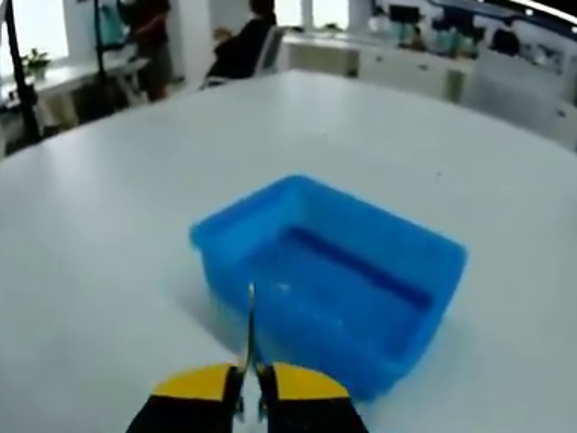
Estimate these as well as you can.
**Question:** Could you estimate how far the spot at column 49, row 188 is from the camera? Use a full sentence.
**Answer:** In this image, the depth of the spot at column 49, row 188 is roughly 1.2ft.

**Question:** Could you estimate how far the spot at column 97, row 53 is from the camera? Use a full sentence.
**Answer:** In this image, the depth of the spot at column 97, row 53 is roughly 4.5ft.

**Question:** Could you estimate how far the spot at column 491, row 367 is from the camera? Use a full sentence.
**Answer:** In this image, the depth of the spot at column 491, row 367 is roughly 0.6ft.

